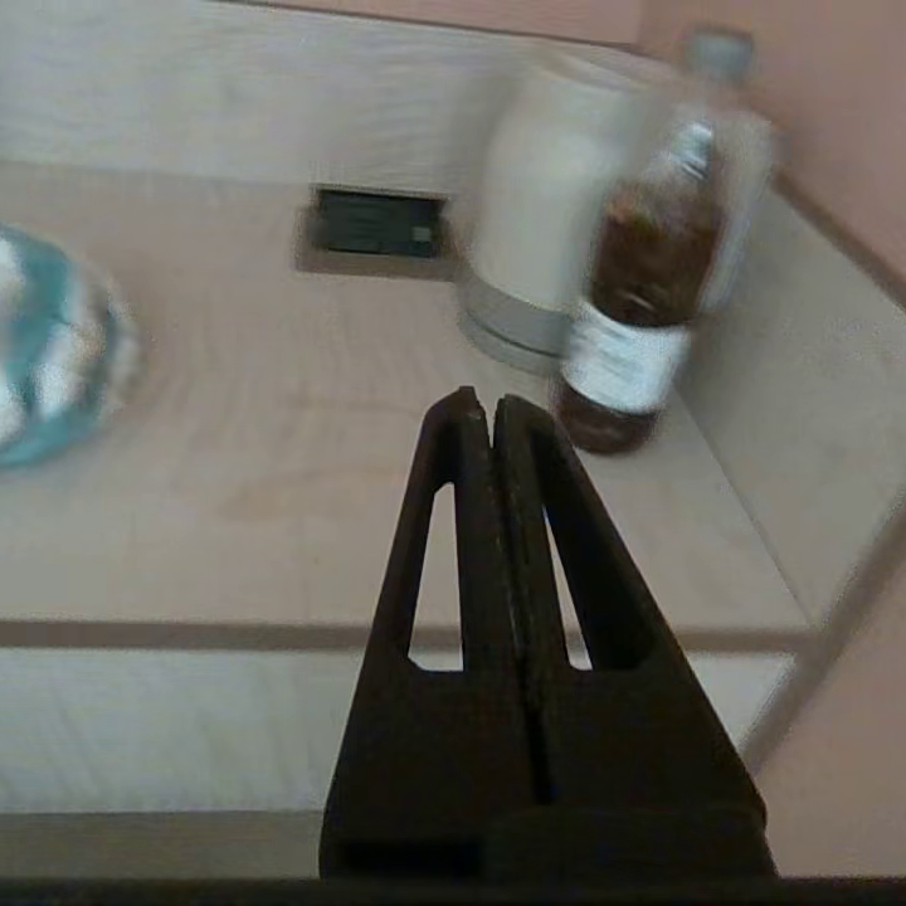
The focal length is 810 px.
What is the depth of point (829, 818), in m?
0.406
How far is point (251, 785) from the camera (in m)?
0.430
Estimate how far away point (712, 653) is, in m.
0.402
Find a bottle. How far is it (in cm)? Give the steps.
Location: (661, 212)
Edge pixels: (596, 452), (698, 95)
Size in the image = √((698 − 596)² + (452 − 95)²) = 371 px
Physical size ≈ 19.4 cm
Depth = focal length × physical size / size in the image = 810 × 19.4 / 371 = 42.4 cm
